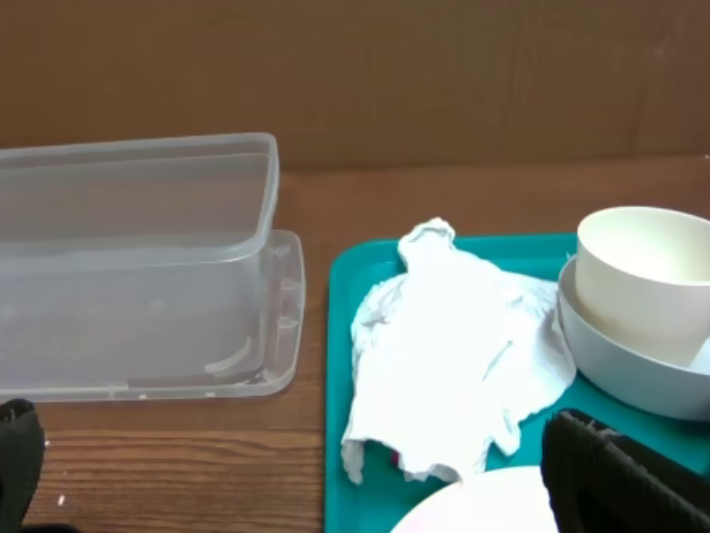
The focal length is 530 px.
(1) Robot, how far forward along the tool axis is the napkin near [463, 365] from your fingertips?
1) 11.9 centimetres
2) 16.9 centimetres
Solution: 2
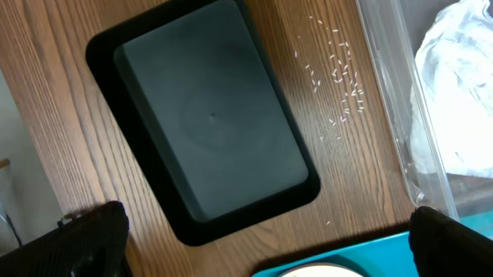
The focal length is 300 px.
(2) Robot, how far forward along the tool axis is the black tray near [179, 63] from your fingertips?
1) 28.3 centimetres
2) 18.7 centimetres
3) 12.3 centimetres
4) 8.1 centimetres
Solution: 1
